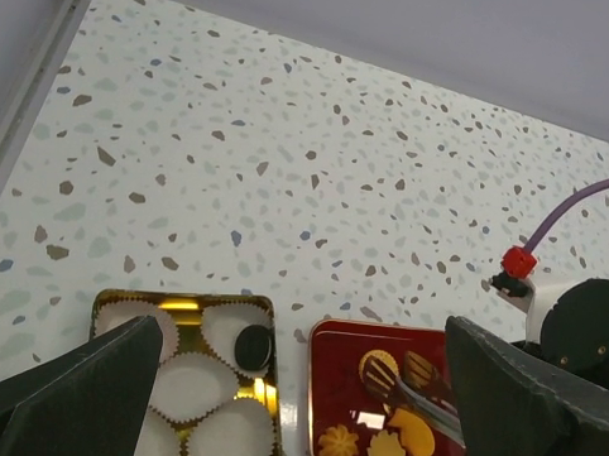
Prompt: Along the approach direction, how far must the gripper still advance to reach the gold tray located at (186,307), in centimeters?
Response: 20.4 centimeters

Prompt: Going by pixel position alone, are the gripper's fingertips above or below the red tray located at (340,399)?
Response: above

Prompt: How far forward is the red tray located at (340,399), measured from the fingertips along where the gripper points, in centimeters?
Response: 14.8 centimeters

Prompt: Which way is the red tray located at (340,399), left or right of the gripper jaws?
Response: right

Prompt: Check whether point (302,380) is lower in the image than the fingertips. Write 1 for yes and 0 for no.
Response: 1

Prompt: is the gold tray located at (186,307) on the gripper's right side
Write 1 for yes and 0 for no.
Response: 0

